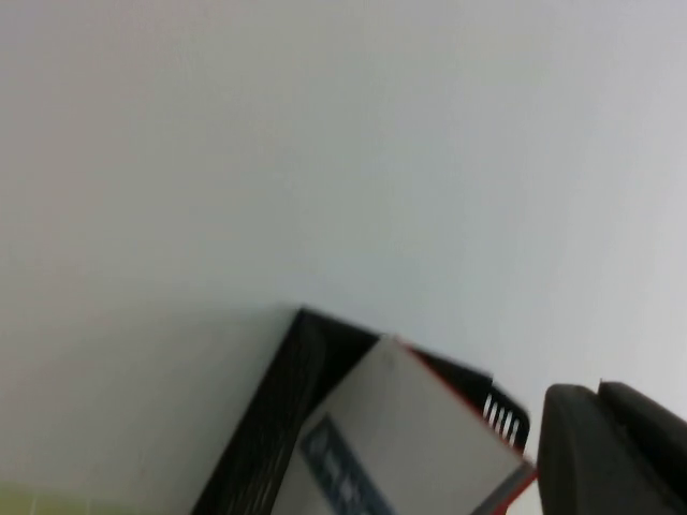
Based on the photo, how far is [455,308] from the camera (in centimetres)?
70.1

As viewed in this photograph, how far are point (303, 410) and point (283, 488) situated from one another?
90mm

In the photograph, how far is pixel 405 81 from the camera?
610 millimetres

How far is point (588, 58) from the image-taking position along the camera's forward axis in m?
0.66

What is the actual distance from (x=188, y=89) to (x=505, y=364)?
0.45 m

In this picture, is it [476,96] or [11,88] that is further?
[476,96]

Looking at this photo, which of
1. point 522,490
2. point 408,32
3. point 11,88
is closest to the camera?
point 522,490

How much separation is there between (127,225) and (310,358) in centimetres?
19.9

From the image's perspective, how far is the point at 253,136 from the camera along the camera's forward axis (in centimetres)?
58.4

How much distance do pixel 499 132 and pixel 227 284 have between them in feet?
1.01

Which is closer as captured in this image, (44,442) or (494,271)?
(44,442)

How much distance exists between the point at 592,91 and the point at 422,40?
195mm

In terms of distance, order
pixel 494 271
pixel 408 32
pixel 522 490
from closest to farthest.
pixel 522 490 < pixel 408 32 < pixel 494 271

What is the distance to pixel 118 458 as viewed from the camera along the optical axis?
641 mm

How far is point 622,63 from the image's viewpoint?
26.46 inches

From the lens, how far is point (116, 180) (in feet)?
1.84

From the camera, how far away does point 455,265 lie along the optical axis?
685mm

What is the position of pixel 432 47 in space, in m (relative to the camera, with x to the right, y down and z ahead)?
(0.080, -0.200, 0.609)

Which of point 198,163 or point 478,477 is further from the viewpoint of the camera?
point 198,163

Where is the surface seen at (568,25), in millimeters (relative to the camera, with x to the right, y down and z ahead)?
(217, -233, 642)

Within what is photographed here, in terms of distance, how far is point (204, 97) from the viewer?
562 mm

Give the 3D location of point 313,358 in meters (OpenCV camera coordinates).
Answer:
(-0.027, 0.083, 0.565)

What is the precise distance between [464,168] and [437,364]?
211mm
